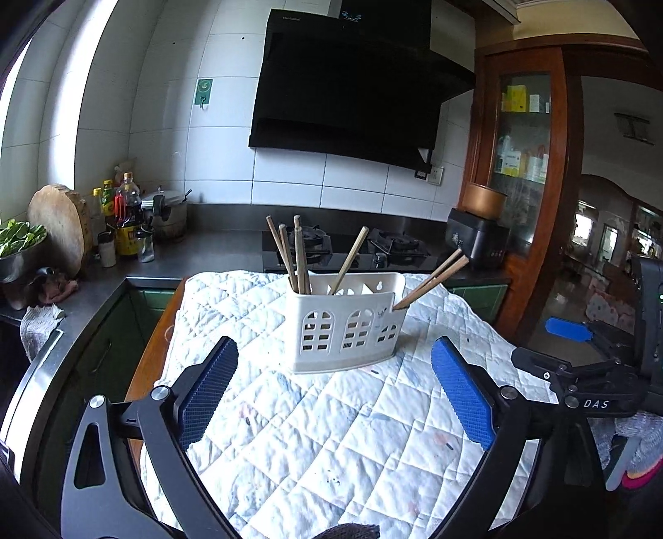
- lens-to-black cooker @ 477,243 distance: 997 mm.
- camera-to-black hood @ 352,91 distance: 918 mm.
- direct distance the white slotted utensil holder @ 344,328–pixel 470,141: 1458 mm.
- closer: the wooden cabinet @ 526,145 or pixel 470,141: The wooden cabinet @ 526,145.
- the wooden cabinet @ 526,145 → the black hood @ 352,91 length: 929 mm.
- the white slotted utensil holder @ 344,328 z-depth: 357 mm.
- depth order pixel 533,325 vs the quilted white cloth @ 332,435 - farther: Pixel 533,325.
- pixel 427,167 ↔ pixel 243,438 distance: 1332 mm.
